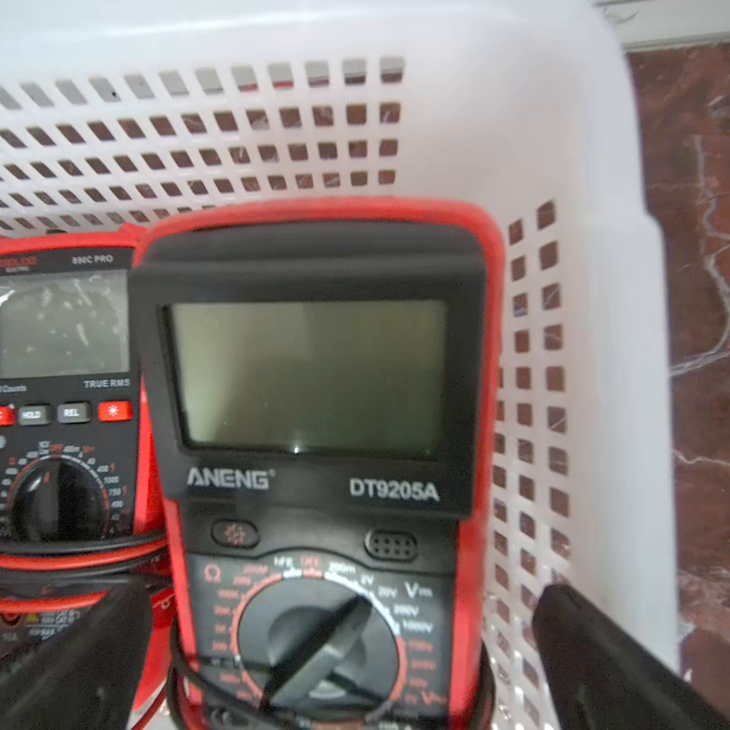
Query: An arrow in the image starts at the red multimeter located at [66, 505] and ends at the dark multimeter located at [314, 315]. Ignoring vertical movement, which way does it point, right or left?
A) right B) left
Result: A) right
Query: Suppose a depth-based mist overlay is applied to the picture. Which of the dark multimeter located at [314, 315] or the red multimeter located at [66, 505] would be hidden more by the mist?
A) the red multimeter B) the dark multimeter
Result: A) the red multimeter
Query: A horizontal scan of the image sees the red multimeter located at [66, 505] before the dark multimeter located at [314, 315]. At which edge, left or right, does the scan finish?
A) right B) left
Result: A) right
